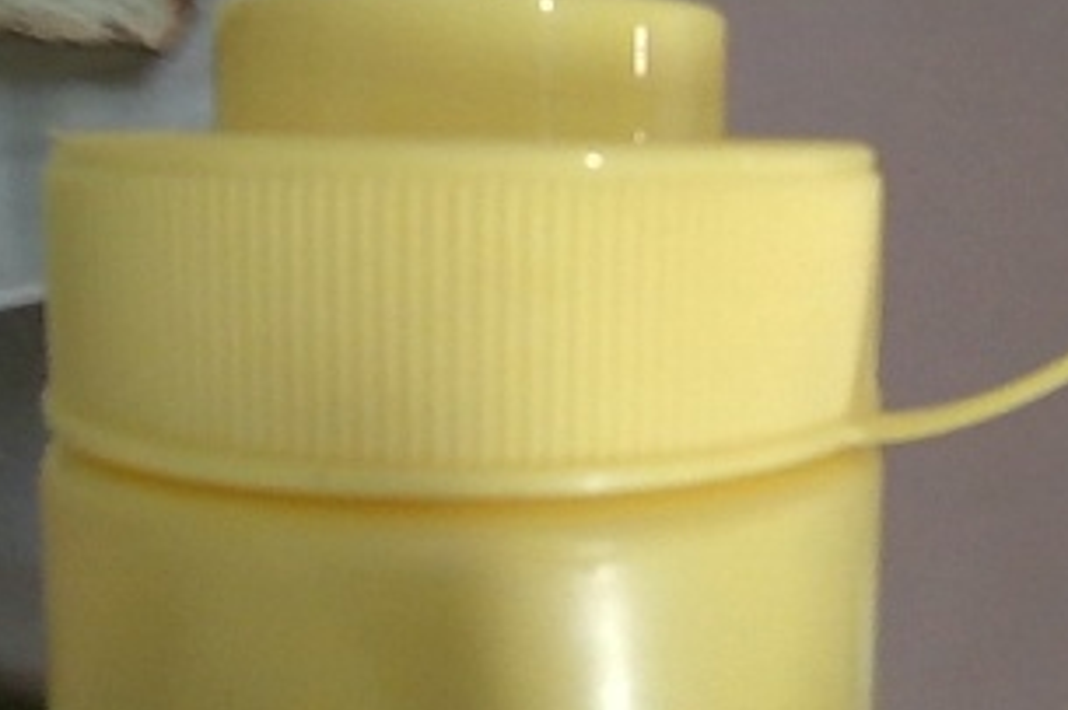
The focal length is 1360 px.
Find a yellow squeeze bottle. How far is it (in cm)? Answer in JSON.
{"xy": [460, 477], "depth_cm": 7.0}
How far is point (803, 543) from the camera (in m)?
0.08
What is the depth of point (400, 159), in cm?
6.9
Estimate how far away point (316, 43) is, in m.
0.08
